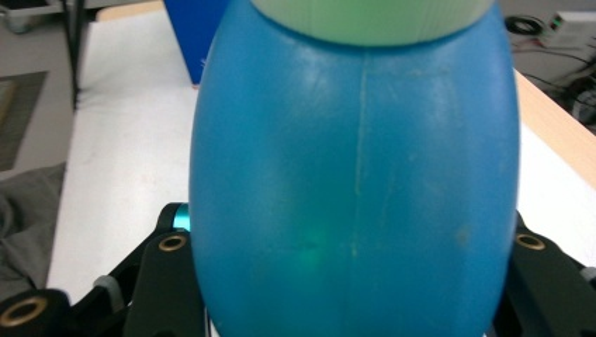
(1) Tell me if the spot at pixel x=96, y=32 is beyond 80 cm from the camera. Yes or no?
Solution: No.
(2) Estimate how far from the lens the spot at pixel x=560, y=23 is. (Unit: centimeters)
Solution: 147.5
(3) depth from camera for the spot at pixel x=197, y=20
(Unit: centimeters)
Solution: 33.7
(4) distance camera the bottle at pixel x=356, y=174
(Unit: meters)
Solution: 0.049
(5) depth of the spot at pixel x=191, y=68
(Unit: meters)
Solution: 0.376
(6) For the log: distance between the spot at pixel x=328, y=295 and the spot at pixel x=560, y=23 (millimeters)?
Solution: 2046
